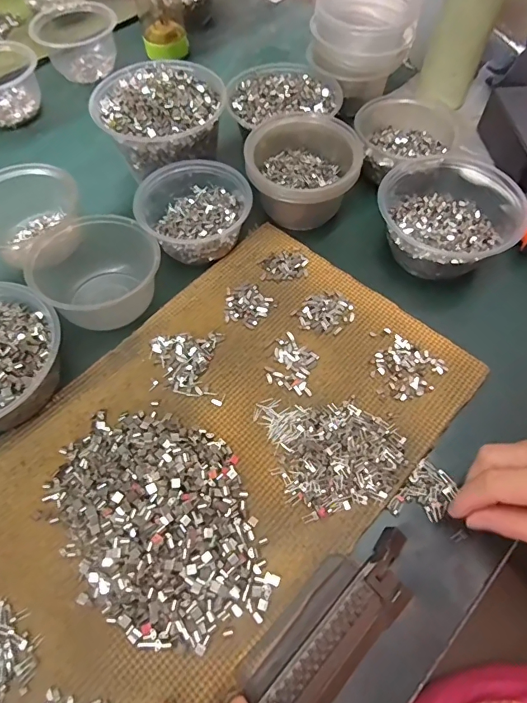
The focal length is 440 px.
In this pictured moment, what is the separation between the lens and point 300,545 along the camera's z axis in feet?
1.032

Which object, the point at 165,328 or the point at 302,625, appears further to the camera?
the point at 165,328

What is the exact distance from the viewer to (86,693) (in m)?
0.274

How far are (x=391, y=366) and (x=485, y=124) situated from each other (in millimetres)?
359

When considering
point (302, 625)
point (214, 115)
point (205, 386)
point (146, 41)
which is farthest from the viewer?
point (146, 41)

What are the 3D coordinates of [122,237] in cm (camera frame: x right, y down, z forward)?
(-14.6, -11.8, 45.2)

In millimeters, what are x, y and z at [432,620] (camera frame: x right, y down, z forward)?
(115, 183, 296)

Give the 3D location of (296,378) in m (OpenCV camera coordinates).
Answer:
(0.029, 0.024, 0.379)

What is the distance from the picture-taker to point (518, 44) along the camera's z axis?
0.591 meters

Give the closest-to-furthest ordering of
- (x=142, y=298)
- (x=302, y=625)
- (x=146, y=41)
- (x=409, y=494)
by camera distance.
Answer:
1. (x=302, y=625)
2. (x=409, y=494)
3. (x=142, y=298)
4. (x=146, y=41)

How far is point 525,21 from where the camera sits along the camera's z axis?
22.51 inches

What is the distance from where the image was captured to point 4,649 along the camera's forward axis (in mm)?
284

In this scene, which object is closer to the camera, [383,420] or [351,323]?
[383,420]

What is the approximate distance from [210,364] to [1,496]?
0.193 metres

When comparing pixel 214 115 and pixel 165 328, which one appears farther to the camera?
pixel 214 115

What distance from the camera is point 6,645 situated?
0.937ft

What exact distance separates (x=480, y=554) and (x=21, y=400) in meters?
0.363

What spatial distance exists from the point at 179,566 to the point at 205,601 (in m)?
0.028

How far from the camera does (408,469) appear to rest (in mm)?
339

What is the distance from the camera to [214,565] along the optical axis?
304 mm

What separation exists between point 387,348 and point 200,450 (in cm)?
18.8

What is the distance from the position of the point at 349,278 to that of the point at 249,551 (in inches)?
10.45

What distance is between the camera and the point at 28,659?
28.3 centimetres
